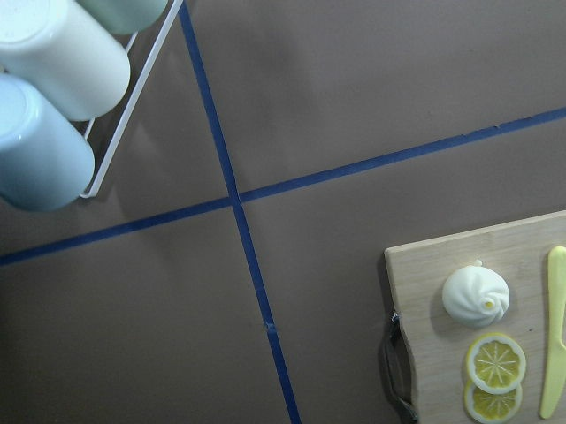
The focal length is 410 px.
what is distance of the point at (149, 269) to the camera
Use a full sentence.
Measured from the camera, the point at (149, 269) is 41.1 cm away.
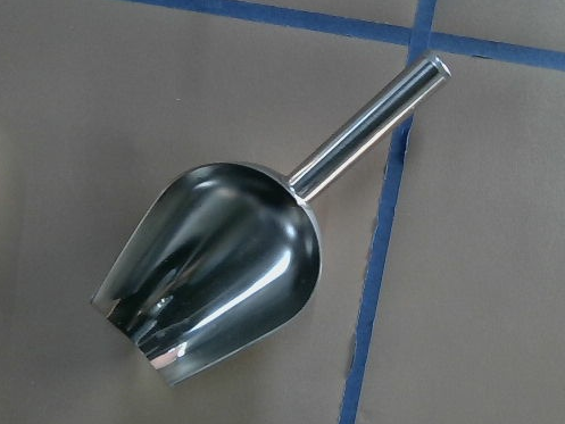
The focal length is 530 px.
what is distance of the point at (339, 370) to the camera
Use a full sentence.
Measured from the camera, the point at (339, 370) is 32.4 cm away.
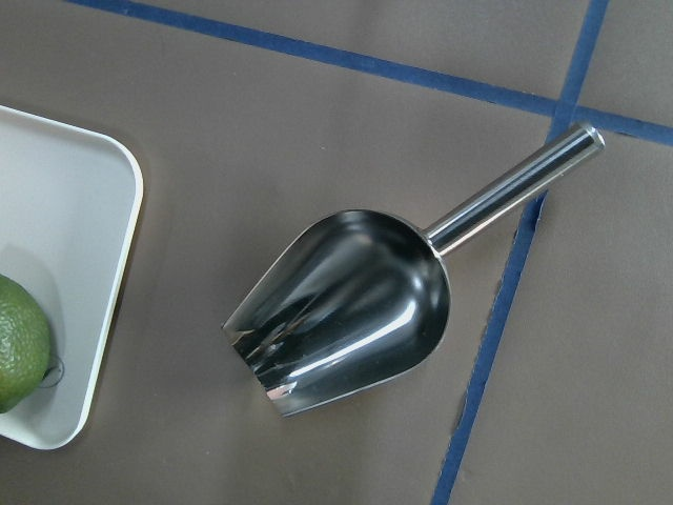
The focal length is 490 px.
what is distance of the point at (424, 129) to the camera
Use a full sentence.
Measured from the camera, the point at (424, 129) is 29.9 cm away.
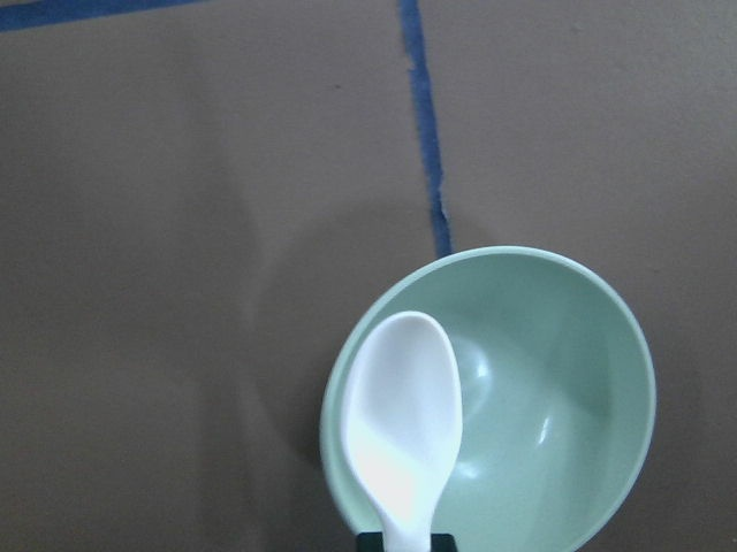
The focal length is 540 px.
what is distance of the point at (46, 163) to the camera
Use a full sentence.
Measured from the camera, the point at (46, 163) is 22.7 cm away.
